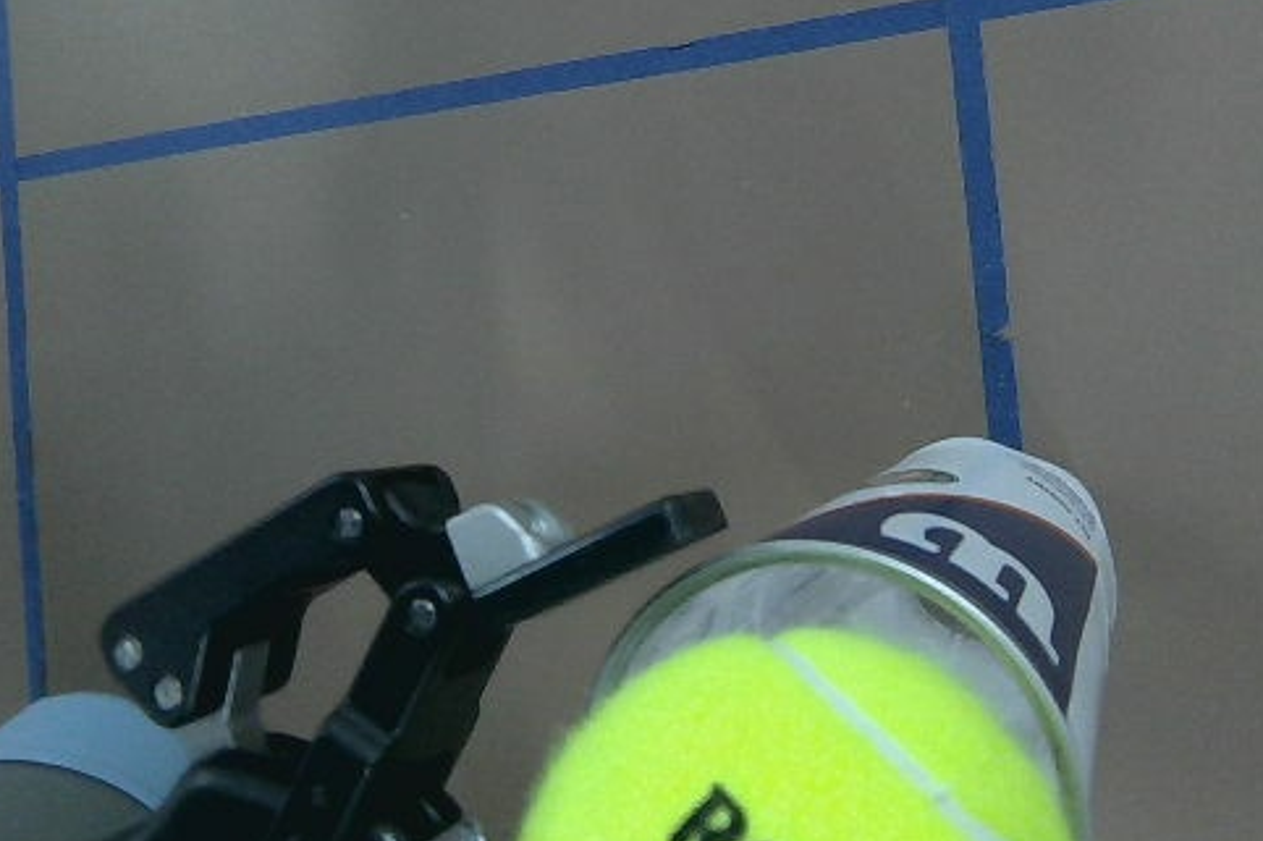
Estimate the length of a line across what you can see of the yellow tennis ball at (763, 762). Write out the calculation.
Physical size ~ 5.3 cm
Edge pixels: (554, 762), (1031, 762)
Size in the image = 1031 - 554 = 477 px
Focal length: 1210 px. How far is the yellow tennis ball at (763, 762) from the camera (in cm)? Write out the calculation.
Distance from the camera = focal length * physical size / size in the image = 1210 * 5.3 / 477 = 13.4 cm
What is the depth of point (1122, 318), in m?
0.366
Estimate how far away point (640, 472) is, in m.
0.417
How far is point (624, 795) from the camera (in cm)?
12.7
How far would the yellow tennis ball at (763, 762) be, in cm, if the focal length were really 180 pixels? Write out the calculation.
Distance from the camera = focal length * physical size / size in the image = 180 * 5.3 / 477 = 2.0 cm
